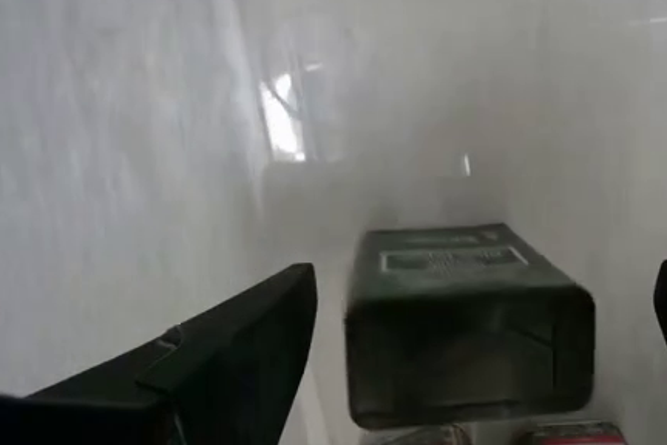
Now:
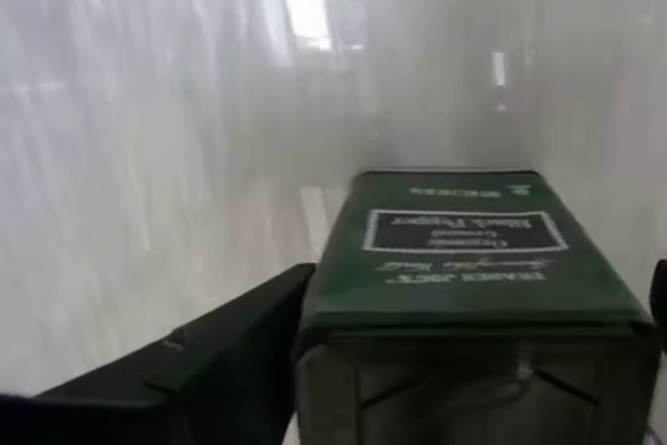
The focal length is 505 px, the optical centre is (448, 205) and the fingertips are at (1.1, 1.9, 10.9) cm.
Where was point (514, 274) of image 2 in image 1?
[490, 276]
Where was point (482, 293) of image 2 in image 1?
[468, 284]
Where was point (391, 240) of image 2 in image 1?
[399, 265]
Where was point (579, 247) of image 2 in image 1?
[538, 263]
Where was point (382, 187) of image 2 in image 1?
[385, 239]
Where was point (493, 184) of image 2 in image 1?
[470, 233]
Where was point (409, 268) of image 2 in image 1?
[415, 277]
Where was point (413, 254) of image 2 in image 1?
[416, 271]
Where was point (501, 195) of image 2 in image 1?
[477, 239]
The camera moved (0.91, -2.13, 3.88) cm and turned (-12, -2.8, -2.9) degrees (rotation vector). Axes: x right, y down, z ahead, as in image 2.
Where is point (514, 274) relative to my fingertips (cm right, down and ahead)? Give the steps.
Match in image 1: (490, 276)
Lens distortion: small
With the camera's turn undone = (490, 276) rotated by (12, 2.8, 2.9) degrees = (514, 172)
Shift in y = 172 - 274 = -102 px
Pixels from centre = 172 - 205 = -33 px
Depth = (focal length * move down - pixels from centre * move ahead) / shift = (505 * (-2.13) - (-33) * 3.88) / (-102) = (-1075.65 - (-128.04)) / (-102) = -947.61 / (-102) = 9.3 cm
Right of the camera = (x - centre x) * depth / focal length = (514 - 448) * 9.3 / 505 = 1.2 cm
Down from the camera = (y - centre y) * depth / focal length = (274 - 205) * 9.3 / 505 = 1.3 cm
From the fingertips = (right, down, depth) - fingertips = (1.2, 1.3, 9.3) - (1.1, 1.9, 10.9) = (0.1, -0.6, -1.6) cm
Would closing now pinch that exact spot? maybe
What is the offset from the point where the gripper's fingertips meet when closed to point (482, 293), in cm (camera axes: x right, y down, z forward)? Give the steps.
Match in image 1: (468, 284)
Lens distortion: small
With the camera's turn undone = (468, 284) rotated by (12, 2.8, 2.9) degrees = (491, 179)
Shift in y = 179 - 293 = -114 px
Pixels from centre = 179 - 205 = -26 px
Depth = (focal length * move down - pixels from centre * move ahead) / shift = (505 * (-2.13) - (-26) * 3.88) / (-114) = (-1075.65 - (-100.88)) / (-114) = -974.77 / (-114) = 8.6 cm
Right of the camera = (x - centre x) * depth / focal length = (482 - 448) * 8.6 / 505 = 0.6 cm
Down from the camera = (y - centre y) * depth / focal length = (293 - 205) * 8.6 / 505 = 1.5 cm
From the fingertips = (right, down, depth) - fingertips = (0.6, 1.5, 8.6) - (1.1, 1.9, 10.9) = (-0.5, -0.4, -2.3) cm
Would closing now pinch that exact spot? maybe
